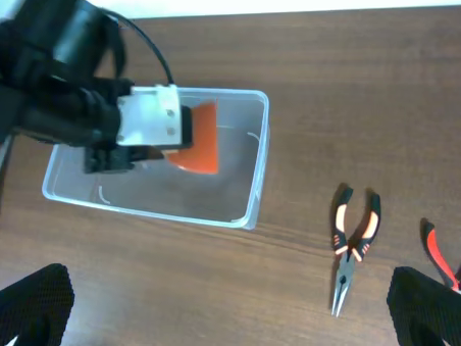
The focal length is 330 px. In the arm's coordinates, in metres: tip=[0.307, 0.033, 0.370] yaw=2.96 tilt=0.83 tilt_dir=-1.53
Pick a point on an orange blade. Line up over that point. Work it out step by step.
Orange blade: pixel (195, 158)
Going straight down, the gripper lands at: (297, 289)
Offset right in the picture ~ -0.118 m
Offset up in the picture ~ 0.161 m
Picture right, in the arm's axes = (cos(yaw), sin(yaw)) = (cos(2.96), sin(2.96)) = (-0.984, 0.181)
Picture up, in the arm's axes = (-sin(yaw), cos(yaw)) = (-0.181, -0.984)
Move = offset right * picture right + offset up * picture up = -0.118 * (-0.984, 0.181) + 0.161 * (-0.181, -0.984) = (0.087, -0.180) m
Target = tip + move = (0.307, 0.033) + (0.087, -0.180) = (0.394, -0.147) m
Distance to move = sqrt(0.087**2 + (-0.180)**2) = 0.200 m
Already lined up (within 0.02 m)? 0.200 >= 0.02, so no
